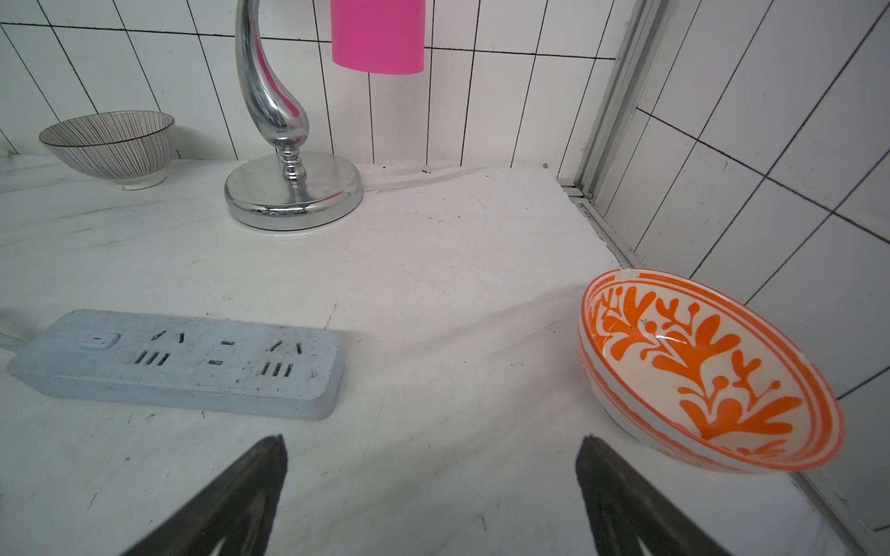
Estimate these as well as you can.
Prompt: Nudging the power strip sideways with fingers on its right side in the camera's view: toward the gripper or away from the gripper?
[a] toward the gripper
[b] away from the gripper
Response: b

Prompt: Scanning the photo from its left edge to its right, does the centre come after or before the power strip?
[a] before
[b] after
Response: b

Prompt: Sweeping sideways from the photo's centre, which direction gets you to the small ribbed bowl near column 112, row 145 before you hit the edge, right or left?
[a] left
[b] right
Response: a

